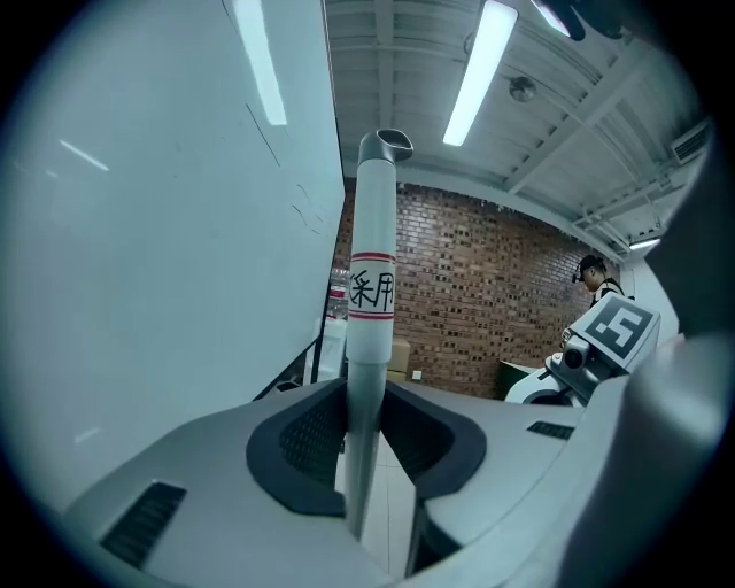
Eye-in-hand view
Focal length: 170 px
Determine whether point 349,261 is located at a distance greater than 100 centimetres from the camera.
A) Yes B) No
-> A
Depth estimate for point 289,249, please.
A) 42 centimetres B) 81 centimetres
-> A
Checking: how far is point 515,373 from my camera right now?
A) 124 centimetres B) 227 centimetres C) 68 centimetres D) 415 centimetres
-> A
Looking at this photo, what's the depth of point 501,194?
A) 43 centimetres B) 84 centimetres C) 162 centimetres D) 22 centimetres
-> C
